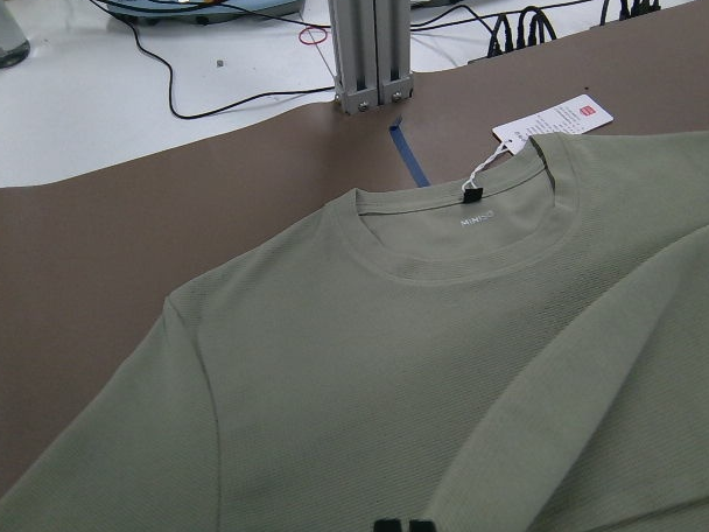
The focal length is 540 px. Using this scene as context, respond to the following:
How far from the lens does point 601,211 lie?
413 millimetres

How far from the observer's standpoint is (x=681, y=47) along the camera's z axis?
1.701 ft

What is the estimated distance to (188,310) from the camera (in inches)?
15.43

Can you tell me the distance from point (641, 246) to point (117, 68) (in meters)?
0.700

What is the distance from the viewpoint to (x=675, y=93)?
0.482 m

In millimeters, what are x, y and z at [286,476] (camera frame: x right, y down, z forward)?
(-40, 125, 321)

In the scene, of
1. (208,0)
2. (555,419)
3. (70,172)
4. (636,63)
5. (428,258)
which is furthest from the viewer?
(208,0)

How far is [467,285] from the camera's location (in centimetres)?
38.6

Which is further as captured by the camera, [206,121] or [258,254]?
[206,121]

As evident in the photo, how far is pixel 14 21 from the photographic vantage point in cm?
76.4

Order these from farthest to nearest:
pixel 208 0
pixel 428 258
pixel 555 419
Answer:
pixel 208 0 → pixel 428 258 → pixel 555 419

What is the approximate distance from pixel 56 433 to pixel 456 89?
1.408 ft

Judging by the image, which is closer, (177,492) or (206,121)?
(177,492)

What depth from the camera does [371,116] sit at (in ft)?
1.618

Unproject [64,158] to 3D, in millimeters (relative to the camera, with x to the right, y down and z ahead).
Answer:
(-352, -131, 656)

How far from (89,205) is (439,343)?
1.040 ft

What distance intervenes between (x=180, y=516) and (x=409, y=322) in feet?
0.605

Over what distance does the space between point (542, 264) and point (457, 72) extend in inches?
9.10

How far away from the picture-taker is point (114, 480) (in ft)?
1.082

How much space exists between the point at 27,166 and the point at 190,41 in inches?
11.21

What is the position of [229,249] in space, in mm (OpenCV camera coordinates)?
(-98, -13, 424)

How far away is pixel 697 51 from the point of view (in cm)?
51.3

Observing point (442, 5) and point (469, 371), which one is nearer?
point (469, 371)
